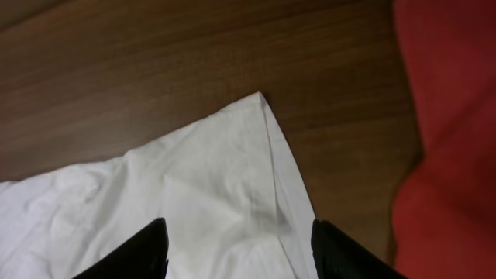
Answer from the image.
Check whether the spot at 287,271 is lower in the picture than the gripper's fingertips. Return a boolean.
true
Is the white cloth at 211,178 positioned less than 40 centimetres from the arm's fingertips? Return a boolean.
true
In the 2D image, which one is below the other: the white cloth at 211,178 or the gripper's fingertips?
the gripper's fingertips
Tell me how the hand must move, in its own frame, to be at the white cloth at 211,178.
left by 3.9 centimetres; down by 8.4 centimetres; forward by 16.2 centimetres
